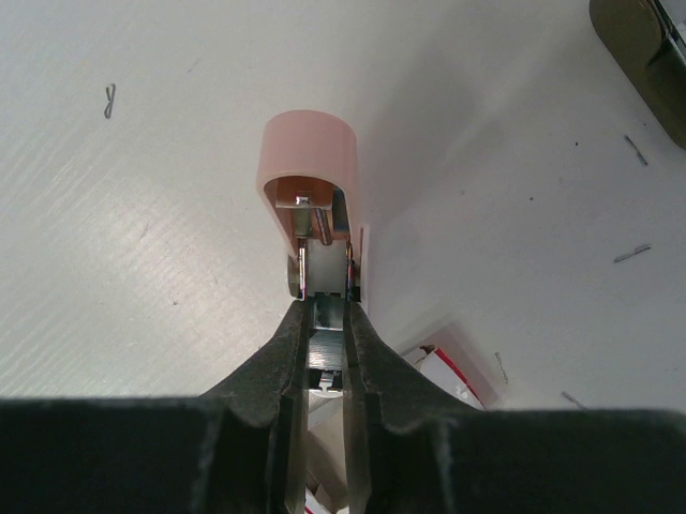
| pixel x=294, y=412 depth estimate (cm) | 6.5 |
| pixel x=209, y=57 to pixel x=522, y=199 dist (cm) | 12.0 |
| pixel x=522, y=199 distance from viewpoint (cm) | 16.0 |
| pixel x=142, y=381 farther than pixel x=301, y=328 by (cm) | 7.2 |
